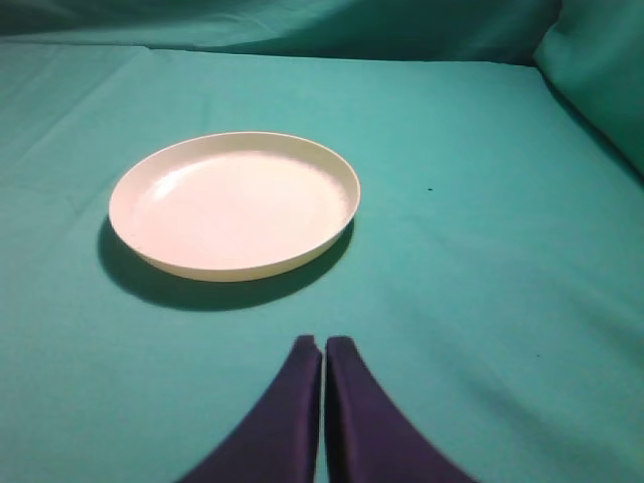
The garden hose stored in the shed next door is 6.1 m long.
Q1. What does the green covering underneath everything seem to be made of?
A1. Fabric, by the look of it

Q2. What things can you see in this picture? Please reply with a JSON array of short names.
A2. ["pale oval plate", "green surface", "dark gripper fingers"]

Q3. Find which of the plate @ 233,204 and point 581,56 lies farther from the camera.
A3. Point 581,56

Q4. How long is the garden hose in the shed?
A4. 6.1 m

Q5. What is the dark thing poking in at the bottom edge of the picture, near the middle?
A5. It is the pair of dark fingers of the gripper.

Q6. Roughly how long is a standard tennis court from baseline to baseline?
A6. A standard tennis court is about 23.8 metres long.

